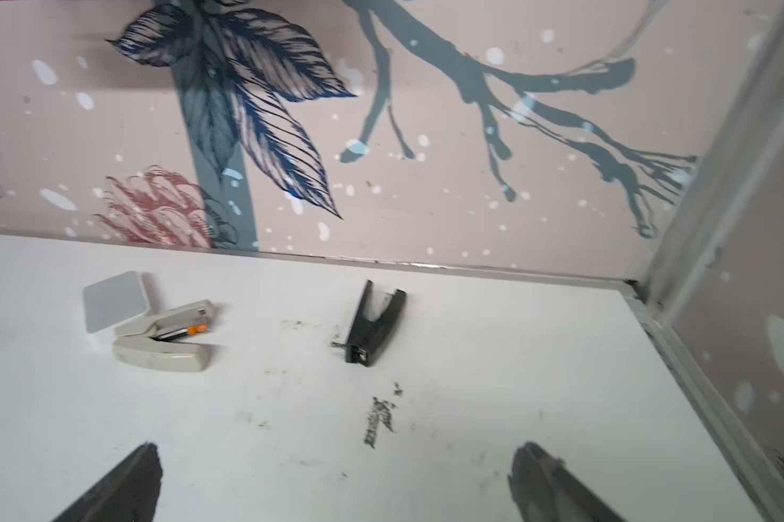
> The gripper needs to line up with the black clip at (370, 331); what side-to-side move does that take in cm?
Maybe 3.6cm to the right.
> Does the beige stapler appear on the left or right relative to the tool tip?
Left, judging by the image.
> Distance the end effector must still advance to draw level with the beige stapler in cm?
That'd be 23.5cm.
> how far away is the black clip at (370, 331) from the camera in this shot
In cm, please.
About 37.9cm from the camera.
